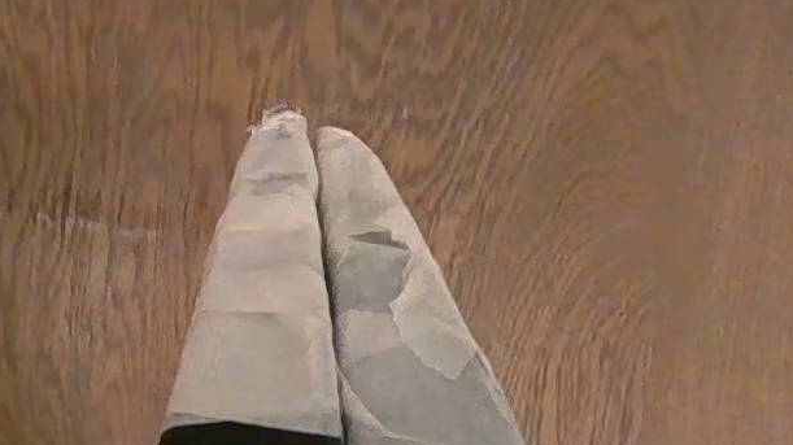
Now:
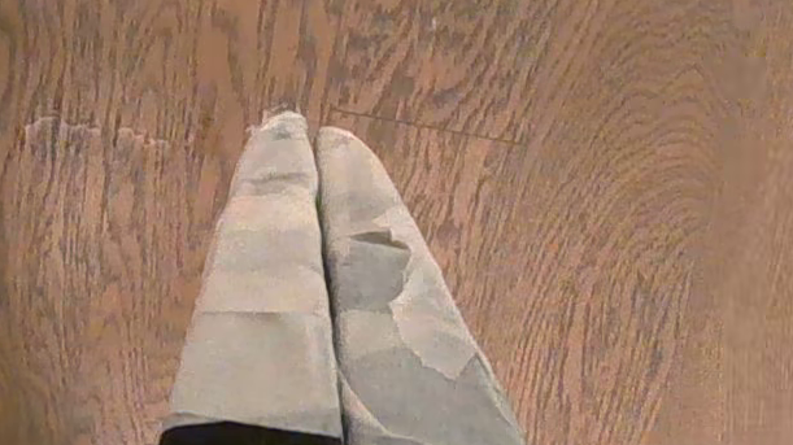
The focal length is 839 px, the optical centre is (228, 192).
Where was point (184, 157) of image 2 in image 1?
[182, 233]
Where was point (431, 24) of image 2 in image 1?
[403, 112]
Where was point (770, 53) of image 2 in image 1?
[705, 136]
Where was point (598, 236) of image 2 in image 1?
[564, 303]
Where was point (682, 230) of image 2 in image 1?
[640, 297]
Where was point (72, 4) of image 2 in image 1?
[83, 95]
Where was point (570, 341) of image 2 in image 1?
[544, 404]
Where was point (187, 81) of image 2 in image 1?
[185, 162]
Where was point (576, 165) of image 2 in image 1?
[540, 237]
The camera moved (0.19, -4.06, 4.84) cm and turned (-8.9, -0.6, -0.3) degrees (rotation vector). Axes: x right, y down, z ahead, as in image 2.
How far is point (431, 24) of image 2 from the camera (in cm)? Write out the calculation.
Same point in image 1: (403, 112)
Lens distortion: small
Without the rotation = (403, 112) rotated by (8.9, 0.6, 0.3) degrees = (418, -22)
Parallax in y = -22 - 24 = -46 px
Pixels from centre = -22 - 192 = -214 px
Depth = (focal length · move down - pixels from centre · move ahead) / parallax = (839 · (-4.06) - (-214) · 4.84) / (-46) = (-3406.34 - (-1035.76)) / (-46) = -2370.58 / (-46) = 51.5 cm
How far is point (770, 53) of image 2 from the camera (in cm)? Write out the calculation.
Same point in image 1: (705, 136)
Lens distortion: small
Without the rotation = (705, 136) rotated by (8.9, 0.6, 0.3) degrees = (728, 5)
Parallax in y = 5 - 53 = -48 px
Pixels from centre = 5 - 192 = -187 px
Depth = (focal length · move down - pixels from centre · move ahead) / parallax = (839 · (-4.06) - (-187) · 4.84) / (-48) = (-3406.34 - (-905.08)) / (-48) = -2501.26 / (-48) = 52.1 cm
